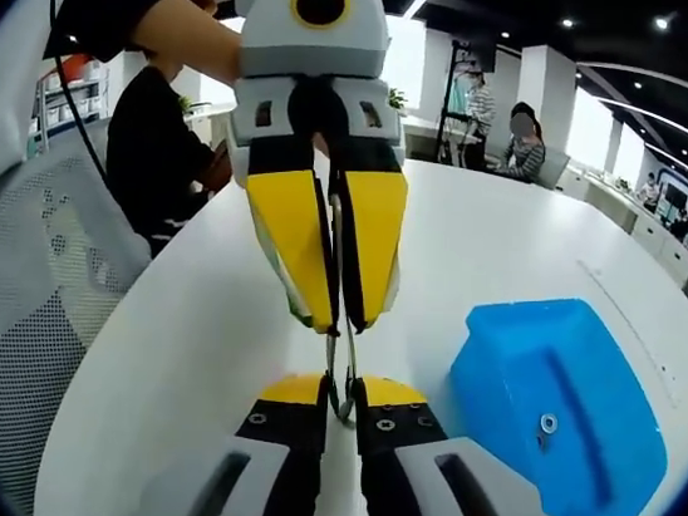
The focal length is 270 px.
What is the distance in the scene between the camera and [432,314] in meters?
0.202

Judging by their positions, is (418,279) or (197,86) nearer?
(418,279)

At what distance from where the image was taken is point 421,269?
253 millimetres

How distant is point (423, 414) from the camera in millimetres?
73

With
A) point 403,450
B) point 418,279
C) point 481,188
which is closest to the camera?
point 403,450

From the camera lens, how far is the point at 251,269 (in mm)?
231

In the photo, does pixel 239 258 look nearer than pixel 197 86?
Yes

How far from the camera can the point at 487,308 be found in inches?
5.22

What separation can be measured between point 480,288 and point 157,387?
279mm

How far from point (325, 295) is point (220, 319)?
14.8 cm

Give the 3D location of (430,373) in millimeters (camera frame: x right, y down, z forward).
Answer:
(56, 76, 155)

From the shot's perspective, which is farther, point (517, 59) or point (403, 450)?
point (517, 59)

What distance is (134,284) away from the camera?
0.634ft

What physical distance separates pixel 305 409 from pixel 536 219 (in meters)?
0.540

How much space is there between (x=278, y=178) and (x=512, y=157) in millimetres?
2304

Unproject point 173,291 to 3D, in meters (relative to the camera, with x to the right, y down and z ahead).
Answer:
(-0.147, 0.030, 0.195)

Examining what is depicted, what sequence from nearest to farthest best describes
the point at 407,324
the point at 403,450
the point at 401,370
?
the point at 403,450
the point at 401,370
the point at 407,324

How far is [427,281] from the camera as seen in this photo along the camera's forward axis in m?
0.237

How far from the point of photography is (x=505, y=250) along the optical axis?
0.299 metres

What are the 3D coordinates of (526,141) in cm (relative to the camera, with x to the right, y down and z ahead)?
(138.0, -88.0, 150.9)

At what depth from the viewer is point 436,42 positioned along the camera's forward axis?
9.967 feet

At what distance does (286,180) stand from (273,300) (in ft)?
0.471

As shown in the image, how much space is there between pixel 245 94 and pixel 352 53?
0.059 meters
